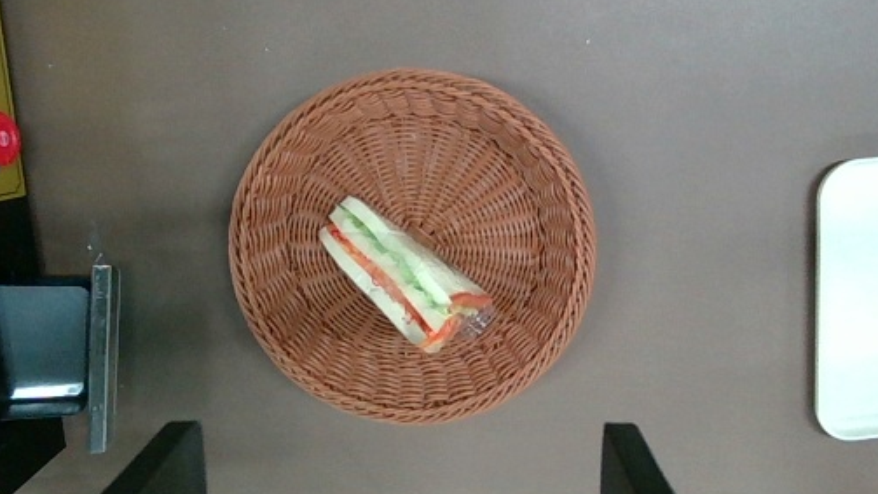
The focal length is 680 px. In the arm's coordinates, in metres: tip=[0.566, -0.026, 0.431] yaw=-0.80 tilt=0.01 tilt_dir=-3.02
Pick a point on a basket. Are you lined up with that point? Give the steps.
Basket: at (437, 147)
Going straight down, the gripper lands at: (443, 194)
Error right in the image ≈ -0.005 m
Error up in the image ≈ 0.040 m
Image right, in the arm's axes = (cos(yaw), sin(yaw)) = (cos(-0.80), sin(-0.80)) = (0.697, -0.717)
Image up, in the arm's axes = (-sin(yaw), cos(yaw)) = (0.717, 0.697)
Move = error right * image right + error up * image up = -0.005 * (0.697, -0.717) + 0.040 * (0.717, 0.697) = (0.025, 0.031) m
New position = tip + move = (0.566, -0.026) + (0.025, 0.031) = (0.591, 0.005) m
Distance to move = sqrt(0.025^2 + 0.031^2) = 0.040 m
Lined up (within 0.02 m)? 0.040 >= 0.02, so no
